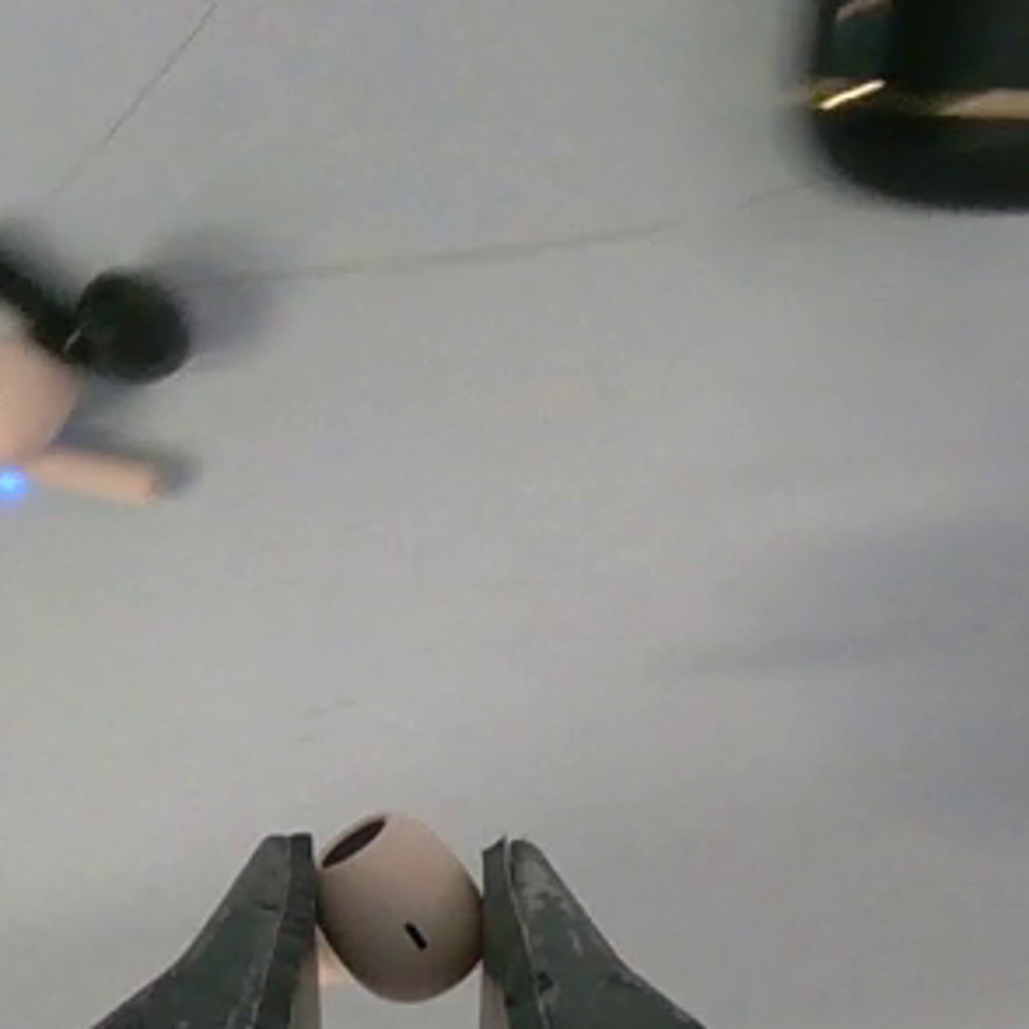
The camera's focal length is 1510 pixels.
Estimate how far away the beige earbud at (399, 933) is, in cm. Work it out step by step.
Actual span ~ 1.8 cm
Endpoints: (399, 817), (399, 1002)
Span in pixels = 1002 - 817 = 185 px
Depth = focal length * actual span / span in pixels = 1510 * 1.8 / 185 = 14.7 cm
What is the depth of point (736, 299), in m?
0.223
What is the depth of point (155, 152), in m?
0.198
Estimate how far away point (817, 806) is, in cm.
26.8
